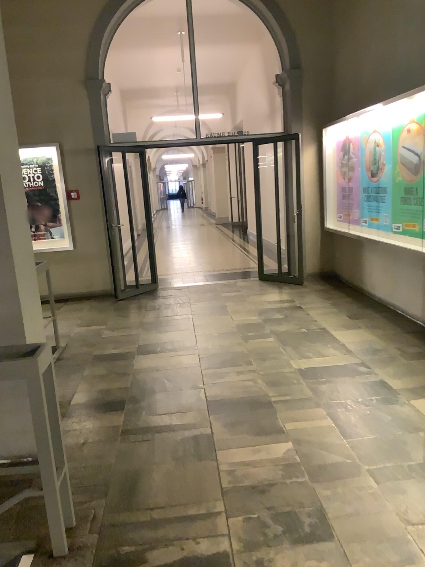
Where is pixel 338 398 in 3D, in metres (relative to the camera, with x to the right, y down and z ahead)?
(0.87, 0.84, 3.26)

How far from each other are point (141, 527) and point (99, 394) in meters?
1.54

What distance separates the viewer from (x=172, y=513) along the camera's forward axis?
2229 mm

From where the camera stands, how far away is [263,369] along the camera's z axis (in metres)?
3.84

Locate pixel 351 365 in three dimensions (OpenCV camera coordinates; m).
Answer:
(1.13, 0.71, 3.82)

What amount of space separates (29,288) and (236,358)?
2022 millimetres

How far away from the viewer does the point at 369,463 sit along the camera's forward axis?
8.21 ft

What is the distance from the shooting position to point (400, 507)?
7.08 feet

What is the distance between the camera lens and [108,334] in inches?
195

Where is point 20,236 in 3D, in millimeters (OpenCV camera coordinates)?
(-1068, -224, 2637)

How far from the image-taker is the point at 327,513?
7.05 feet

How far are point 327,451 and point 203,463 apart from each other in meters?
0.69

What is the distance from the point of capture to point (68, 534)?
2129 millimetres

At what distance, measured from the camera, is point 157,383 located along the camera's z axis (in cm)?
371

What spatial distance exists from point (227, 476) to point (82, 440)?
39.0 inches

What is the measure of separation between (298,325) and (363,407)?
72.9 inches

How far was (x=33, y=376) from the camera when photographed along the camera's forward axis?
2018 mm

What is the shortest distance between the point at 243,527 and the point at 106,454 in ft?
3.29
